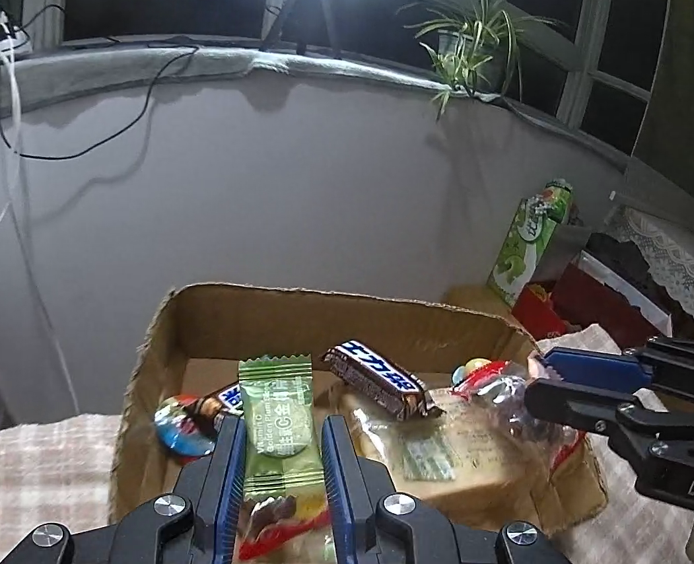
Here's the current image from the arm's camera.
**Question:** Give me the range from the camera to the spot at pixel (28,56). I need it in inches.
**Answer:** approx. 17.1 in

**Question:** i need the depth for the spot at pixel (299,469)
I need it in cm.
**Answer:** approx. 10.9 cm

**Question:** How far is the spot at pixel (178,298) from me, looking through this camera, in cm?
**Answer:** approx. 23.8 cm

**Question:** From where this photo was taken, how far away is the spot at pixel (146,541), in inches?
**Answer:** approx. 2.2 in

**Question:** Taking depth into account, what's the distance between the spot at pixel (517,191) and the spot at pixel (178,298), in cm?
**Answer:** approx. 83.7 cm

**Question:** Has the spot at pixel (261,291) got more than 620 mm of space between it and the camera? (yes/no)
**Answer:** no

